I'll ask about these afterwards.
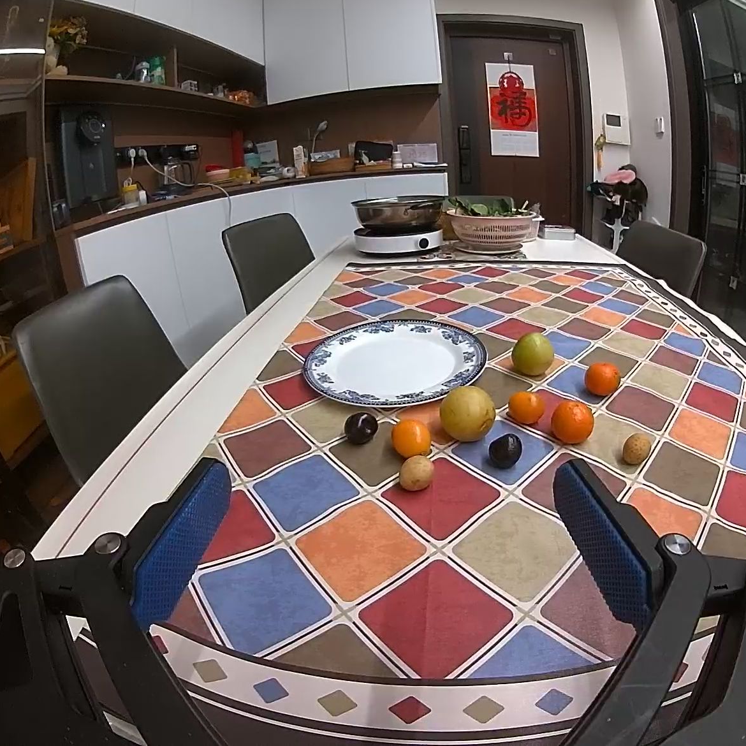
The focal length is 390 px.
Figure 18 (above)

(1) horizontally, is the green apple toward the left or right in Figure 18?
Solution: right
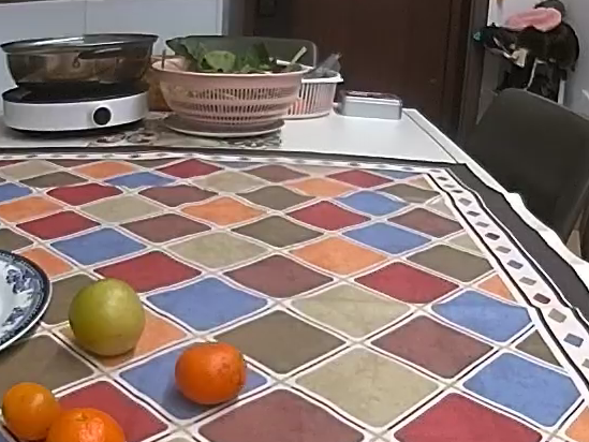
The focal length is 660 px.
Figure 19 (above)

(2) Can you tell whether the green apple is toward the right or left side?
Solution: left
